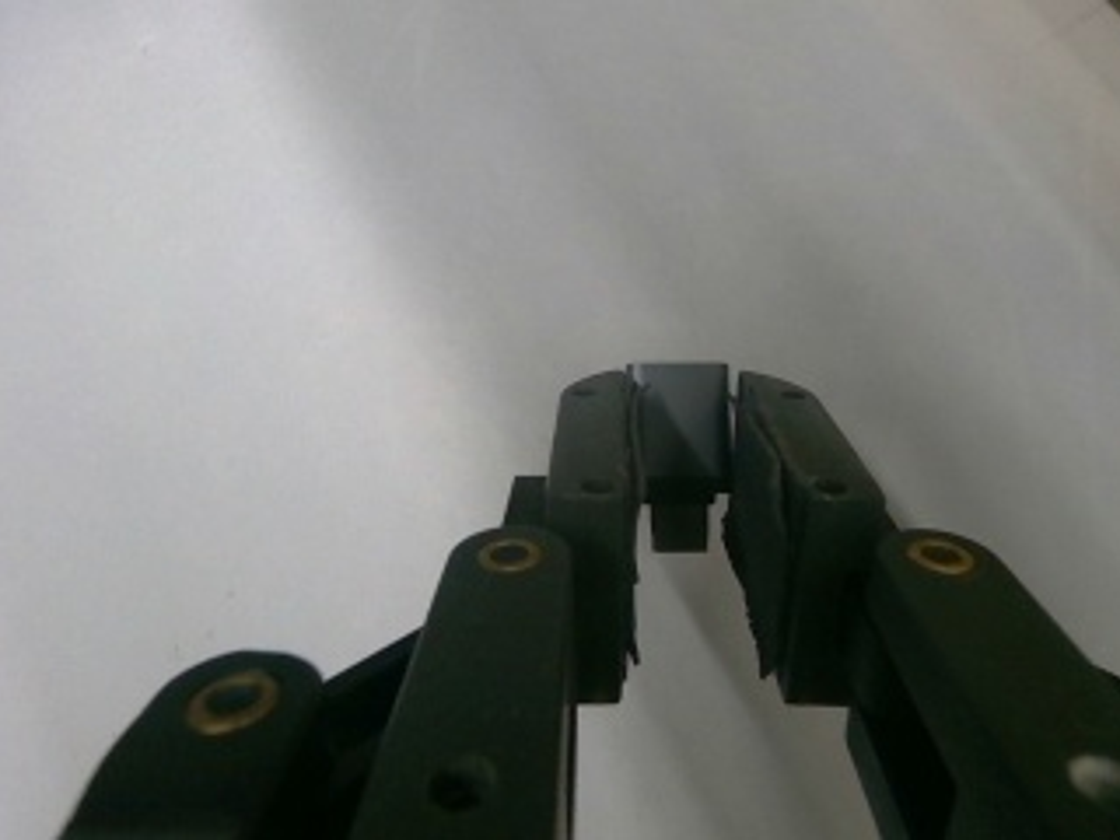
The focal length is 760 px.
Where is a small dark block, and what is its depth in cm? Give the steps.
Position in the image: (680, 435)
Opposite edges: (678, 364), (699, 552)
Apparent size = sqrt((699 - 678)^2 + (552 - 364)^2) = 189 px
Real size: about 2.6 cm
Distance = focal length * real size / apparent size = 760 * 2.6 / 189 = 10.5 cm
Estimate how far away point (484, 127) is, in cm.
15.7
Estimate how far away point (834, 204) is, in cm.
14.9
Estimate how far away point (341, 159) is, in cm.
15.7
